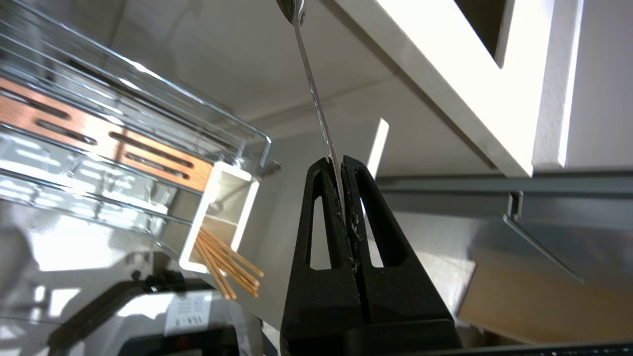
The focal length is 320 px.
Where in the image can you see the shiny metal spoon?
(316, 103)

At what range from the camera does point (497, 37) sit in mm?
542

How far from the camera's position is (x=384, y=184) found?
2.937 feet

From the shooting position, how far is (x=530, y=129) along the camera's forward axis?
561mm

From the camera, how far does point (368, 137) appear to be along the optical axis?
0.40 meters

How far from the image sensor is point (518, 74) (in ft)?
1.72

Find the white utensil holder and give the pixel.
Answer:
(223,207)

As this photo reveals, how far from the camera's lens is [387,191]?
878 mm
